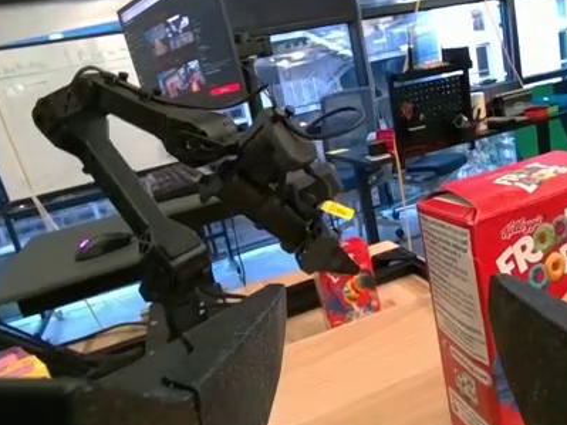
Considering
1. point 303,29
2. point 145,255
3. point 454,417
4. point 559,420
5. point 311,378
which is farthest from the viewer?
point 303,29

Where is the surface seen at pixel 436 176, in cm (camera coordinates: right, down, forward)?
(109.6, -25.4, 319.7)

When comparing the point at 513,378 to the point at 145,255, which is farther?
the point at 145,255

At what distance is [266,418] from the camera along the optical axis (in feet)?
0.295

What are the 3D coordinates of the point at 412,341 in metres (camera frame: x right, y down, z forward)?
(0.091, 0.091, 0.316)

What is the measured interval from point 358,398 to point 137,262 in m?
0.787

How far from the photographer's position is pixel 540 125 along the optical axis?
2.717 metres

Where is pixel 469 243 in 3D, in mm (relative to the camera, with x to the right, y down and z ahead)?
(66, 11, 157)

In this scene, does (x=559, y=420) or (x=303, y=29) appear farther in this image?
(x=303, y=29)

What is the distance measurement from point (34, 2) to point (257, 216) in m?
3.089

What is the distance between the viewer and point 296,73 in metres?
3.462

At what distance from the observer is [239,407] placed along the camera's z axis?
75mm

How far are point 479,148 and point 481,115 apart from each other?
0.714 meters

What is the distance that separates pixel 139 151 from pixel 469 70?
208.4 centimetres

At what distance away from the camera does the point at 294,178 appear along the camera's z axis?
0.572 m

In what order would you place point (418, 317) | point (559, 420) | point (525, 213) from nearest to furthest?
point (559, 420) < point (525, 213) < point (418, 317)

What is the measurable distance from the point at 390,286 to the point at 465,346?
54.9cm

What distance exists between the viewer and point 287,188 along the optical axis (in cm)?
56.6

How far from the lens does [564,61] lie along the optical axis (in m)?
4.028

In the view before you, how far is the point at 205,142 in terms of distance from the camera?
552 millimetres

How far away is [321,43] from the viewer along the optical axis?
3.459 meters

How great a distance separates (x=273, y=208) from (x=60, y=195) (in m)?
2.915

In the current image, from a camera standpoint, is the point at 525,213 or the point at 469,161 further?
the point at 469,161
